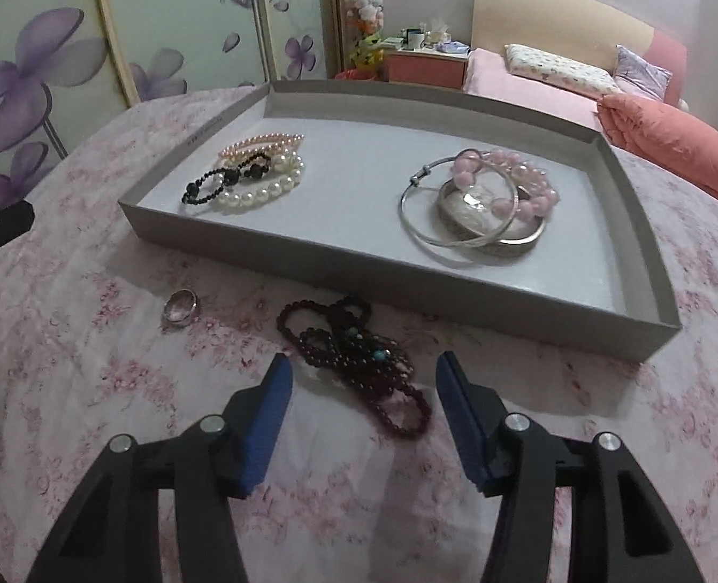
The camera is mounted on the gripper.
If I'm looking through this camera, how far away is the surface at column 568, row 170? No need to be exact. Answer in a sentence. That's 220 millimetres.
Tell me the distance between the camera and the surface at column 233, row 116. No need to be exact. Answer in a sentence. I'd say 252 millimetres.
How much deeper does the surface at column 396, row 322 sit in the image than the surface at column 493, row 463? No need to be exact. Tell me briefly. 84 millimetres.
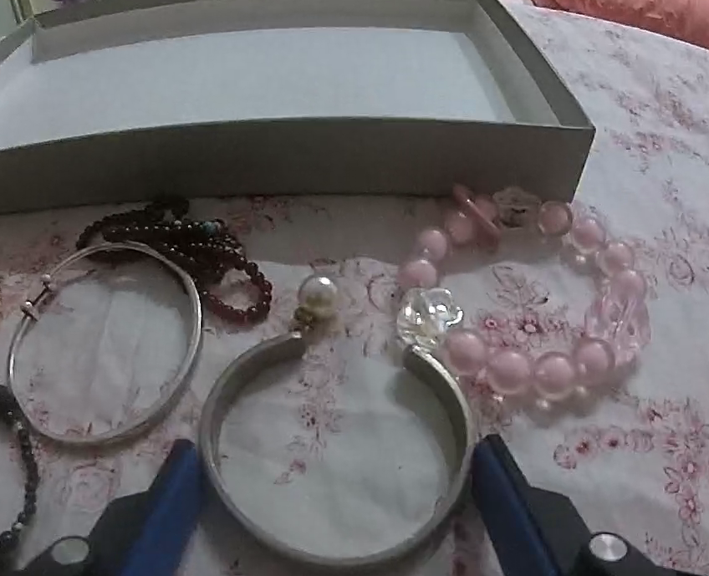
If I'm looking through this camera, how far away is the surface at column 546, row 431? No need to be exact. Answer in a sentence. That's 128 millimetres.
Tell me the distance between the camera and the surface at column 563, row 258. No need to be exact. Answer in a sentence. I'd say 170 millimetres.
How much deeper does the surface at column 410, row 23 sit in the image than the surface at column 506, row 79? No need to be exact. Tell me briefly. 59 millimetres.
